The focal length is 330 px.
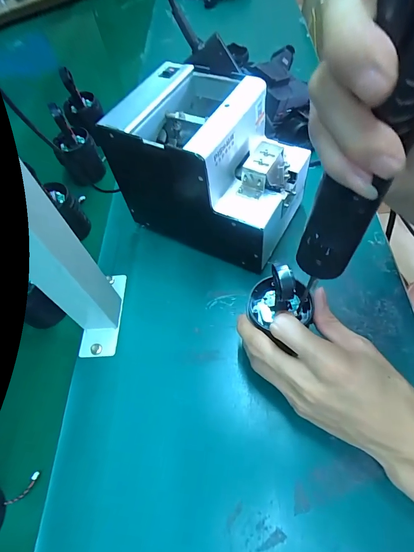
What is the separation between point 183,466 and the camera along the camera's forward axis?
350mm

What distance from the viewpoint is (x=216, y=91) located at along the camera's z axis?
0.351 meters

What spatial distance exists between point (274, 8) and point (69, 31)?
0.625 meters

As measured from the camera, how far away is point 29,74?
1199 mm

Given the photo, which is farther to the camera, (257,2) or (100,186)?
(257,2)

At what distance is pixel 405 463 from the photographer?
0.724 ft

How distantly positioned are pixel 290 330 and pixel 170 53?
0.715 meters

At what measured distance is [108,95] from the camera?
133.6 cm

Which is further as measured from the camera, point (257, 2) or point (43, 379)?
point (257, 2)

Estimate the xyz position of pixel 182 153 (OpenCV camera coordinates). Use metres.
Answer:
(-0.021, -0.105, 0.281)

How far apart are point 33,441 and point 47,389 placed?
55 millimetres

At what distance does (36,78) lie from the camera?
1.216 metres

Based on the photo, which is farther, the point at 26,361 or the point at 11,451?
the point at 26,361

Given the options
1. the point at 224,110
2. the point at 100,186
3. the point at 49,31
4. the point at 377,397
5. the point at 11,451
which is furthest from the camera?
the point at 49,31

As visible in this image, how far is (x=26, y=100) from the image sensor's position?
1.292m

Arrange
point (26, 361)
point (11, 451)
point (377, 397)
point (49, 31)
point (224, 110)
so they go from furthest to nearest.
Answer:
point (49, 31), point (26, 361), point (11, 451), point (224, 110), point (377, 397)

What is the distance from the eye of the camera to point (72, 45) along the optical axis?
3.550 ft

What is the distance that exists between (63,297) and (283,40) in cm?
117.0

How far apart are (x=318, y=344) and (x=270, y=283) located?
0.082 metres

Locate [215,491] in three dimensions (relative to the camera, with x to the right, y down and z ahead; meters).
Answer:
(0.009, 0.215, 0.328)

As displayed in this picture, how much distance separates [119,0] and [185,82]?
2.691 feet

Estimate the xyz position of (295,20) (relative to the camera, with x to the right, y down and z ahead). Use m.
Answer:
(0.274, -0.797, 1.022)

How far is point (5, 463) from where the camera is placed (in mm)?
327
